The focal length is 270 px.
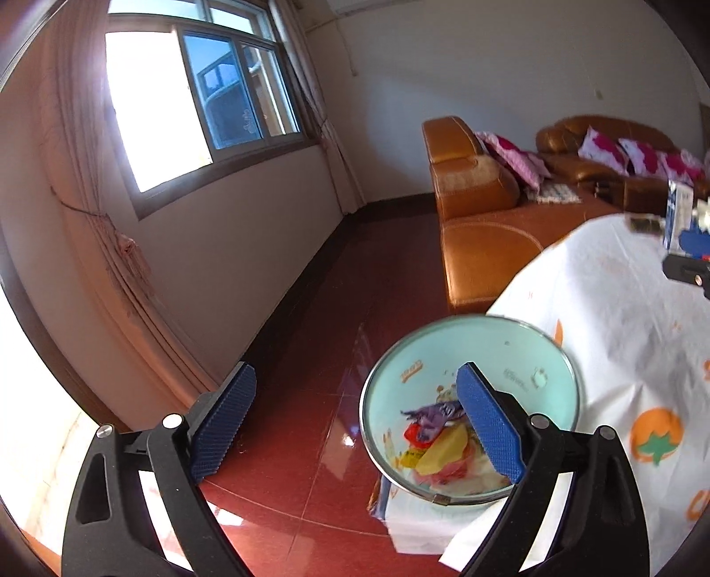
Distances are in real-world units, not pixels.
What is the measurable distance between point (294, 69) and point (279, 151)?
3.226ft

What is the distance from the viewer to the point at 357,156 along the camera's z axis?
2.467 m

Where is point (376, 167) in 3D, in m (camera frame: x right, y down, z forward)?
(0.206, -1.225, 2.508)

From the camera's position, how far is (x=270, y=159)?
1.518m

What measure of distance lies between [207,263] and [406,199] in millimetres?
2093

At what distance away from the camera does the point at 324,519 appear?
595 mm

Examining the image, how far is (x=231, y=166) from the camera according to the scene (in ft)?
3.927

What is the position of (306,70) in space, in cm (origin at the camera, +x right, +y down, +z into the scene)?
(-42.0, -190.3, 176.6)

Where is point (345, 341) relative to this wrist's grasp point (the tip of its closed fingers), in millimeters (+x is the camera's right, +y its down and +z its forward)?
(-46, 202, 1167)

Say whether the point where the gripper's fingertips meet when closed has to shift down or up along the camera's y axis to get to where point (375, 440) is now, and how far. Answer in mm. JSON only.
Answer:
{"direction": "down", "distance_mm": 100}

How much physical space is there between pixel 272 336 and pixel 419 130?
7.273ft

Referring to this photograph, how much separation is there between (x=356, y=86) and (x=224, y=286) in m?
2.237

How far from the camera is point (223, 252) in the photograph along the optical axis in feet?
3.737

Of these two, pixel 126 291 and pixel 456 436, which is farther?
pixel 126 291

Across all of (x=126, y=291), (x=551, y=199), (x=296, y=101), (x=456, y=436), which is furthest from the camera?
(x=296, y=101)

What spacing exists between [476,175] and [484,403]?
1.264m

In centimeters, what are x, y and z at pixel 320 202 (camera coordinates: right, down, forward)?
(-28.4, -72.8, 213.7)

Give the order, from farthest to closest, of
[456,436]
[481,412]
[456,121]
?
[456,121] > [456,436] > [481,412]

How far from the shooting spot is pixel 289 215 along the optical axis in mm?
1696

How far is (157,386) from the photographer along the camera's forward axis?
0.697m

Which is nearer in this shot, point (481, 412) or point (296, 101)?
point (481, 412)

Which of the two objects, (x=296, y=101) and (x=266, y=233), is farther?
(x=296, y=101)

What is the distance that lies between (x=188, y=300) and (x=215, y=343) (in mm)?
227

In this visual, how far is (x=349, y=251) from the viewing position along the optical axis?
218.1cm

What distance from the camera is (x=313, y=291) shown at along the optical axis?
5.896 ft

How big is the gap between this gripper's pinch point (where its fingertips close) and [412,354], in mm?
211

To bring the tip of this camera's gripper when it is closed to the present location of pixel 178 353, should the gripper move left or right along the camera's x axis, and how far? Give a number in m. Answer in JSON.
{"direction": "left", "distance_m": 0.554}
